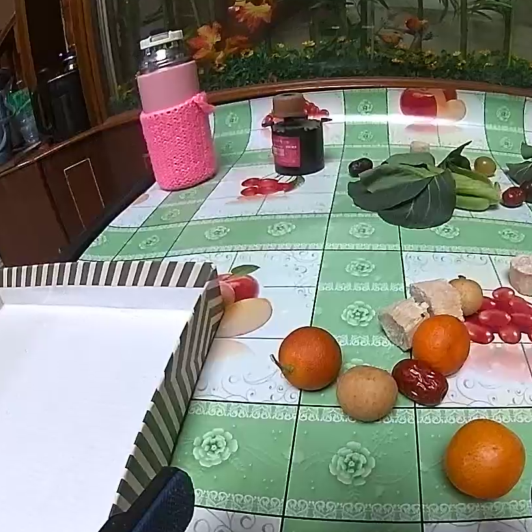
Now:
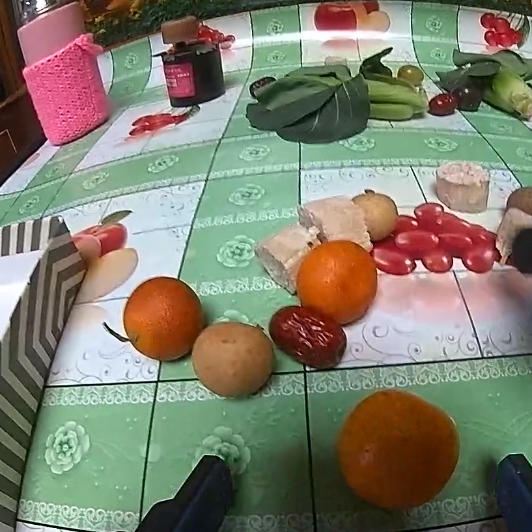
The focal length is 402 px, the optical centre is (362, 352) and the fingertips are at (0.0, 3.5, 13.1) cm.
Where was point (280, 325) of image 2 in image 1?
[403, 372]
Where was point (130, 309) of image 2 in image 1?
[288, 348]
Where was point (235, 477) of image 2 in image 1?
[362, 477]
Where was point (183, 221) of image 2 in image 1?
[308, 283]
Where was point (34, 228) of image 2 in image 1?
[184, 269]
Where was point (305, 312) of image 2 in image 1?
[420, 364]
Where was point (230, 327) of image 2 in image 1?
[370, 369]
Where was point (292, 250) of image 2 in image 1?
[410, 318]
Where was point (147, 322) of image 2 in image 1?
[304, 359]
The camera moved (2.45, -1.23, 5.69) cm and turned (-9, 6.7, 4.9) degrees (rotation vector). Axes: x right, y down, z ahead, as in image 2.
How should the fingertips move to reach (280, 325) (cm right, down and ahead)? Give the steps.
Match in image 1: (403, 372)
Lens distortion: small
With the camera's turn undone = (403, 372) rotated by (9, -6.7, -4.9) degrees = (355, 307)
Parallax in x = 355 - 280 = 75 px
Pixels from centre = 355 - 362 = -7 px
Depth = (focal length × move right - pixels from centre × move ahead) / parallax = (402 × 2.45 - (-7) × 5.69) / 75 = (984.9 - (-39.83)) / 75 = 1024.73 / 75 = 13.7 cm
Right of the camera = (x - centre x) × depth / focal length = (280 - 362) × 13.7 / 402 = -2.8 cm
Down from the camera = (y - centre y) × depth / focal length = (325 - 352) × 13.7 / 402 = -0.9 cm
Offset = (right, down, depth) - fingertips = (-2.8, -0.9, 13.7) - (0.0, 3.5, 13.1) = (-2.8, -4.4, 0.6) cm
Would closing now pinch that exact spot? no
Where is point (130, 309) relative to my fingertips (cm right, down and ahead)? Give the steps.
Match in image 1: (288, 348)
Lens distortion: too large to triangulate
Depth ≈ 12.5 cm
Right of the camera ≈ -8.2 cm
Down from the camera ≈ -1.5 cm
Offset = (right, down, depth) - fingertips = (-8.2, -1.5, 12.5) - (0.0, 3.5, 13.1) = (-8.2, -5.0, -0.6) cm
Would closing now pinch that exact spot? no
